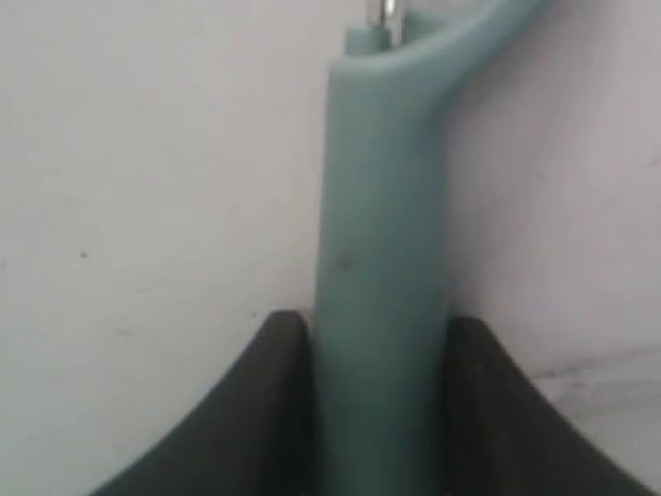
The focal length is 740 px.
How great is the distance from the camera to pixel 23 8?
0.105 meters

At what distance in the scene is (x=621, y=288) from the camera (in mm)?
114

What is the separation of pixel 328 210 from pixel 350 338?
1.8cm

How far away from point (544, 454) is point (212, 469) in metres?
0.034

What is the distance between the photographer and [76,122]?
11.0cm

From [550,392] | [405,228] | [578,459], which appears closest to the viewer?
[578,459]

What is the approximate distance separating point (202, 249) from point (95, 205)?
0.017m

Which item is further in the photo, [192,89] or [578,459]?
[192,89]

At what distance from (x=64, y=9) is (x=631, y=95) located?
8.2cm

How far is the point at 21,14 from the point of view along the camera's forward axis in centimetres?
10.6

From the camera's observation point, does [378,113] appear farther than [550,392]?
No

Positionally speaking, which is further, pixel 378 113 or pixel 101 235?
pixel 101 235

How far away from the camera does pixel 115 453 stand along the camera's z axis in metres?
0.128

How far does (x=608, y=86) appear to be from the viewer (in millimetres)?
104

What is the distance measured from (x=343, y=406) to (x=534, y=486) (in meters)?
0.036

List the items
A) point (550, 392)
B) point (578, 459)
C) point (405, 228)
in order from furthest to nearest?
point (550, 392), point (405, 228), point (578, 459)

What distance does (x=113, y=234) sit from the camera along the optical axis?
0.380ft

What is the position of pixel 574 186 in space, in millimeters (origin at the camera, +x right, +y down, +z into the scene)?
(36, -9, 109)

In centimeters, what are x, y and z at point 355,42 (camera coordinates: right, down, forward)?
(0.3, -2.8, 9.8)

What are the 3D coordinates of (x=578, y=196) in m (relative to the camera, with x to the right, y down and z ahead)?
(0.037, -0.008, 0.110)

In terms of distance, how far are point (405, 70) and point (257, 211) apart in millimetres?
33

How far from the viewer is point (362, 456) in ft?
0.348

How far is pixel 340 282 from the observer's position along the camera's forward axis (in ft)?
0.335
